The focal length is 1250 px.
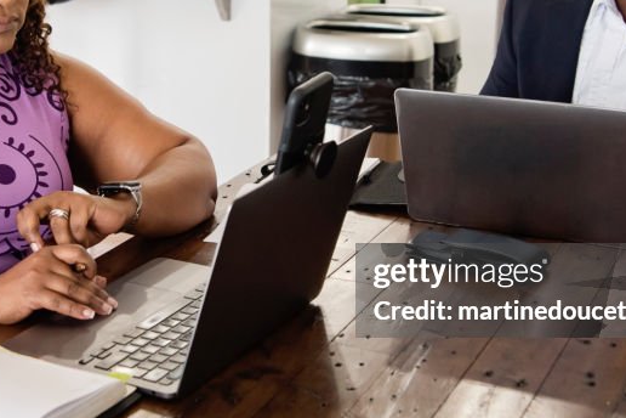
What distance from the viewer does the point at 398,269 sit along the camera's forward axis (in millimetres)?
1594

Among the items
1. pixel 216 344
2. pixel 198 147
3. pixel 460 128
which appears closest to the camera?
pixel 216 344

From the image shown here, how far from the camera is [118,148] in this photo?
1.90 m

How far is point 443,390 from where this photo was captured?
1280 mm

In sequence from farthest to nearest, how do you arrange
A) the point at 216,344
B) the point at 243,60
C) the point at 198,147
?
the point at 243,60
the point at 198,147
the point at 216,344

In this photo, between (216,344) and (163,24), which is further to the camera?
(163,24)

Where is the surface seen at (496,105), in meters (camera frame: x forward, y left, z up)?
(1.57, -0.23, 0.13)

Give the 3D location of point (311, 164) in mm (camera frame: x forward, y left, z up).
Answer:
(1314, 2, 47)

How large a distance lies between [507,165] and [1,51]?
0.69m

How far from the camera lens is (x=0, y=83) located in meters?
1.74

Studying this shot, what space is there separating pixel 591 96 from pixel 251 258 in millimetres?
1108

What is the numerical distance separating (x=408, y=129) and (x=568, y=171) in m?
0.21

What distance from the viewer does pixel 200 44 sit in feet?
11.7

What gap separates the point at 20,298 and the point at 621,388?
0.65 metres

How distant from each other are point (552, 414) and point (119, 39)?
8.71ft

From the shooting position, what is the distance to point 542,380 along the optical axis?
131 centimetres

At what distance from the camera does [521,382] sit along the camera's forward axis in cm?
130

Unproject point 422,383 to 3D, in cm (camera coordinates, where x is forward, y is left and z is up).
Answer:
(130, -11, -18)

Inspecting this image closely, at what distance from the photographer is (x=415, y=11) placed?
3.71 metres

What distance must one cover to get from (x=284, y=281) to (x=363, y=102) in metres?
2.10

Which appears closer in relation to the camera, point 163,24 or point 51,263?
point 51,263

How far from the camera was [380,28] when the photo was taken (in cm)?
351

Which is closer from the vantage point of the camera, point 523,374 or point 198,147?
point 523,374
